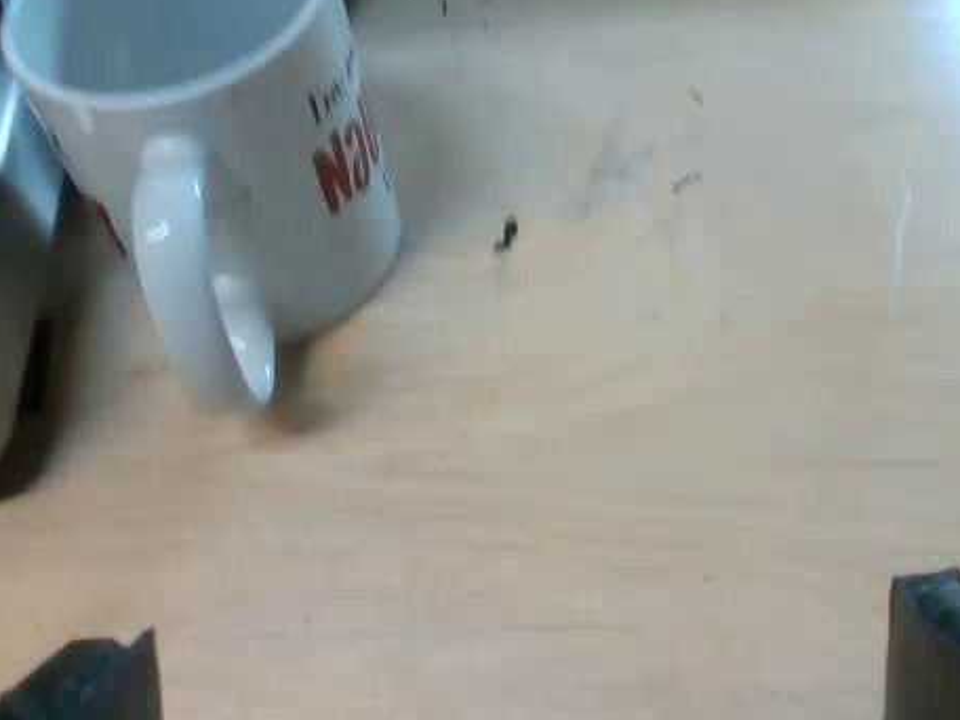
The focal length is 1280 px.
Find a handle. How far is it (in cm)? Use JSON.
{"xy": [207, 308], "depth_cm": 28.9}
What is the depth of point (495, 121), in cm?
40.5
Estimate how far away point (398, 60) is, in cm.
42.8
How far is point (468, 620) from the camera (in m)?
0.306
